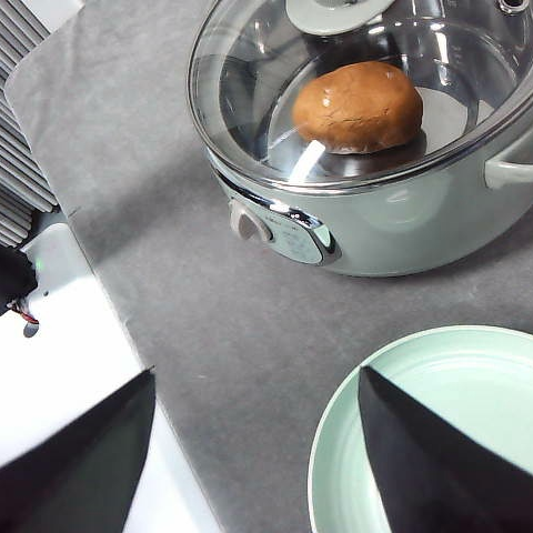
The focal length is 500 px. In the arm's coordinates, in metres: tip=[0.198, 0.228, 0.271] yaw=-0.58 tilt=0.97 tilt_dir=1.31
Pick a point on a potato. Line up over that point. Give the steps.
Potato: pixel (356, 106)
Going straight down, the gripper lands at: (411, 493)
Gap right in the image ≈ 0.013 m (measured parallel to the ground, though from here the point appears left of the landing spot)
Gap up in the image ≈ 0.230 m
Image right, in the arm's axes = (cos(yaw), sin(yaw)) = (cos(-0.58), sin(-0.58)) = (0.836, -0.548)
Image up, in the arm's axes = (-sin(yaw), cos(yaw)) = (0.548, 0.836)
Move = gap right × image right + gap up × image up = 0.013 × (0.836, -0.548) + 0.230 × (0.548, 0.836) = (0.137, 0.185) m
Goal = tip + move = (0.198, 0.228) + (0.137, 0.185) = (0.335, 0.413) m
Distance to move = √(0.137² + 0.185²) = 0.230 m
Lined up already (within 0.02 m)? 0.230 ≥ 0.02, so no
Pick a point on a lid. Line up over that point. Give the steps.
Lid: pixel (469, 46)
Going straight down, the gripper lands at: (411, 493)
Gap right in the image ≈ 0.094 m
Gap up in the image ≈ 0.290 m
Image right, in the arm's axes = (cos(yaw), sin(yaw)) = (cos(-0.58), sin(-0.58)) = (0.836, -0.548)
Image up, in the arm's axes = (-sin(yaw), cos(yaw)) = (0.548, 0.836)
Move = gap right × image right + gap up × image up = 0.094 × (0.836, -0.548) + 0.290 × (0.548, 0.836) = (0.238, 0.191) m
Goal = tip + move = (0.198, 0.228) + (0.238, 0.191) = (0.436, 0.419) m
Distance to move = √(0.238² + 0.191²) = 0.305 m
Lined up already (within 0.02 m)? 0.305 ≥ 0.02, so no
